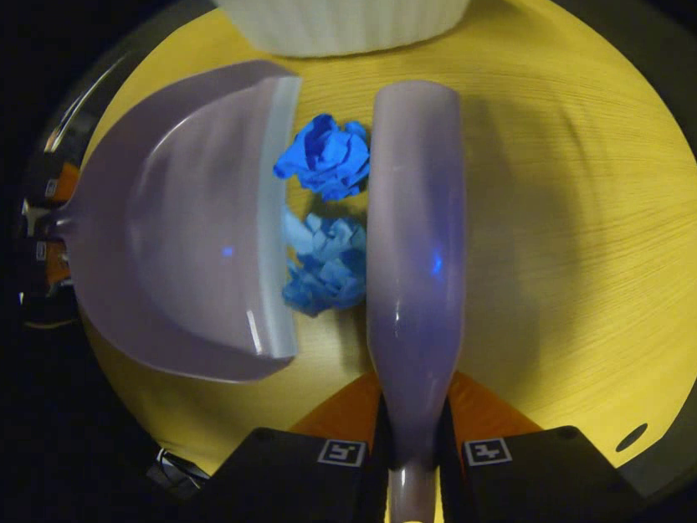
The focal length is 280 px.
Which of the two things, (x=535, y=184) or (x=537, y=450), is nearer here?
(x=537, y=450)

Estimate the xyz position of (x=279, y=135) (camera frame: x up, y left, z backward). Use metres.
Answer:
(0.084, 0.046, -0.140)

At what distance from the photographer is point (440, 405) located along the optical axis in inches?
3.47

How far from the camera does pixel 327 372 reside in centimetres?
14.7

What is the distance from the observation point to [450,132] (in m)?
0.085

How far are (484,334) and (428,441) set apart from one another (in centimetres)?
7.2

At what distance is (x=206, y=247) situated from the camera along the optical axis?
0.510 feet

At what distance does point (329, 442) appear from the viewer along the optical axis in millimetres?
68

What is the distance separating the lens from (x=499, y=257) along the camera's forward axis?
0.396 feet

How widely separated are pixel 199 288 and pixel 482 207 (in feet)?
0.590

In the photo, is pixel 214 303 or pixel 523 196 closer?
pixel 523 196

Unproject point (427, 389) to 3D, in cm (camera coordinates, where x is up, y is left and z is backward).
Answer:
(-5.5, -2.7, -8.6)

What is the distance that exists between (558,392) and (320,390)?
16.1cm

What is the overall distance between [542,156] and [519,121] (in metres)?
0.027

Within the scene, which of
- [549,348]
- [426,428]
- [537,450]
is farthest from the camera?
[549,348]

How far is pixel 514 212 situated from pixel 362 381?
0.408 ft

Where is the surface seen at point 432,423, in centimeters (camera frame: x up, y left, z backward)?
(-7.5, -3.0, -8.6)

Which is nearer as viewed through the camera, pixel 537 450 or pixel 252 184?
pixel 537 450

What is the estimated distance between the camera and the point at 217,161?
15.1cm

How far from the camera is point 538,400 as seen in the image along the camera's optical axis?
0.400 ft

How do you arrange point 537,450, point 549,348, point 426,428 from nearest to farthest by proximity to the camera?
point 537,450
point 426,428
point 549,348

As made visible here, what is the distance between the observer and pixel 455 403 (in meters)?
0.090
